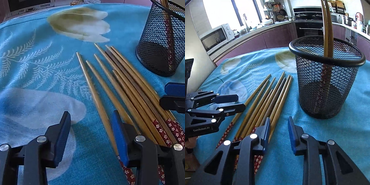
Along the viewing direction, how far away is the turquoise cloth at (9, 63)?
15.8 centimeters.
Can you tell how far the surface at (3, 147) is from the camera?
6.3 centimeters.
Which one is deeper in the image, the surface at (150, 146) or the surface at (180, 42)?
The surface at (180, 42).
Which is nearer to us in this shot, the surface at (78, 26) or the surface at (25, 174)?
The surface at (25, 174).
